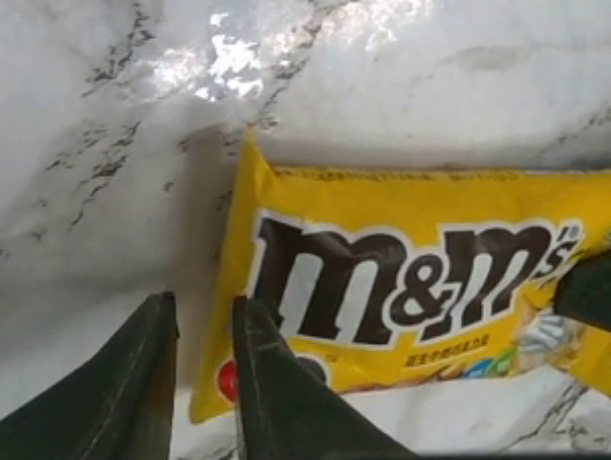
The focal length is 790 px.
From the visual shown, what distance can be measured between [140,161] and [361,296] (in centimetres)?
5.1

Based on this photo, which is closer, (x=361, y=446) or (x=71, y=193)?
(x=361, y=446)

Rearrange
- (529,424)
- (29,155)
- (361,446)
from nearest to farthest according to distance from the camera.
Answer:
(361,446) < (29,155) < (529,424)

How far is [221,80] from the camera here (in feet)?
0.502

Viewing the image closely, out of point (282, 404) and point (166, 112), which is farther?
point (166, 112)

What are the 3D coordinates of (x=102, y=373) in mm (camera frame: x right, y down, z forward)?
(-27, 19, 102)

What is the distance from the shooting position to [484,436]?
0.768 ft

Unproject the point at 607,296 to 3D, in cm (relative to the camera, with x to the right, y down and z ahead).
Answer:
(7.1, 1.6, 19.5)

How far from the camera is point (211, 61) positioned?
150mm

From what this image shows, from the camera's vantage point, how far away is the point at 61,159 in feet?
0.476

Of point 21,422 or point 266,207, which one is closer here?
point 21,422

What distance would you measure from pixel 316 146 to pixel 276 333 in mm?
57

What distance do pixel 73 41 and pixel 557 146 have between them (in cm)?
12.0

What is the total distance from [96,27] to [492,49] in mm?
88

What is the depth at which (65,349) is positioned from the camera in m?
0.162

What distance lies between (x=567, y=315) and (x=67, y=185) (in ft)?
0.406

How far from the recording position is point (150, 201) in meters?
0.157

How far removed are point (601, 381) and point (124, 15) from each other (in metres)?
0.159

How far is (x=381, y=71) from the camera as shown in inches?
6.62

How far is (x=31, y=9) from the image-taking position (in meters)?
0.132

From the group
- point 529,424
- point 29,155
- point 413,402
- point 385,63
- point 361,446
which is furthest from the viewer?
point 529,424

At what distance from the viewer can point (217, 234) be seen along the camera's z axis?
0.548ft

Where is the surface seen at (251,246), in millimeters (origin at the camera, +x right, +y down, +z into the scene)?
(-10, 3, 150)
